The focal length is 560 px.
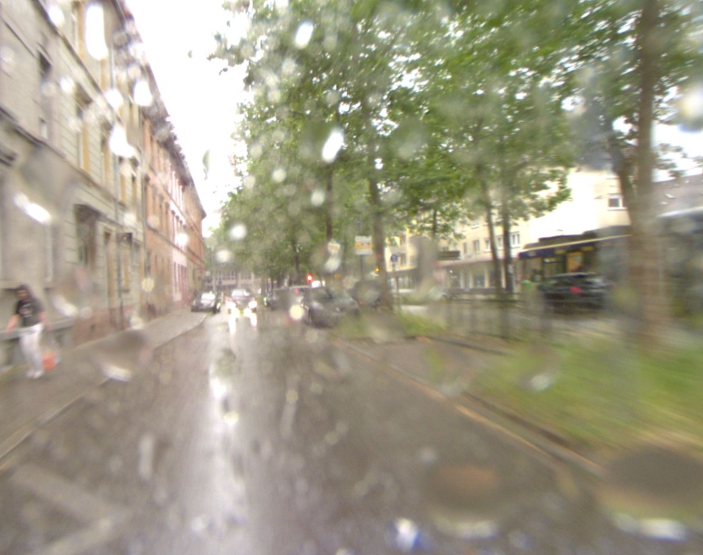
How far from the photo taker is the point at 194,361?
41.5ft

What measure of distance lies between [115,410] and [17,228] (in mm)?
5039

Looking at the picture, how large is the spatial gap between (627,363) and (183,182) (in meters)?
44.4

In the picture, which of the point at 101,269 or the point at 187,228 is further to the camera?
the point at 187,228

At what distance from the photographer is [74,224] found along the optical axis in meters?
13.9

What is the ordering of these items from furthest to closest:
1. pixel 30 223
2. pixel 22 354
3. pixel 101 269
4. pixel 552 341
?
pixel 101 269 > pixel 30 223 > pixel 552 341 > pixel 22 354

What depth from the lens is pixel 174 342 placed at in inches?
696

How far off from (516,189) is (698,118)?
20.7 ft

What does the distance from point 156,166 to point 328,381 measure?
2465 centimetres

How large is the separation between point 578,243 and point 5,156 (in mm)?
24361

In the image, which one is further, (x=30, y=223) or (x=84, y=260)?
(x=84, y=260)

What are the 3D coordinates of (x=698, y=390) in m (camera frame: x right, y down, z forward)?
(3.04, 1.05, 5.91)

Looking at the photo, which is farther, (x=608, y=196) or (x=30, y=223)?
(x=30, y=223)

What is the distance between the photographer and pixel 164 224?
32.9 metres

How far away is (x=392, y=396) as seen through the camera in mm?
8111

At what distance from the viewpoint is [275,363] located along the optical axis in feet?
38.1

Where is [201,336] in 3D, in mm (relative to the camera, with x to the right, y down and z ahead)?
(-5654, 2136, 19915)

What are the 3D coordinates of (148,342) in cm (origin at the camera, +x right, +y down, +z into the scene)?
(-640, 203, 1654)

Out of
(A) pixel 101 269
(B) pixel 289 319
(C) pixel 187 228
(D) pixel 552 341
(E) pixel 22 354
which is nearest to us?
(E) pixel 22 354

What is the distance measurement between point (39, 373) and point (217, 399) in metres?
3.25

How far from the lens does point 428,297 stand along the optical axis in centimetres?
3642

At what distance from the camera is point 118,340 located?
1635 centimetres

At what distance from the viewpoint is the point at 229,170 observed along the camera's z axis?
33150 mm
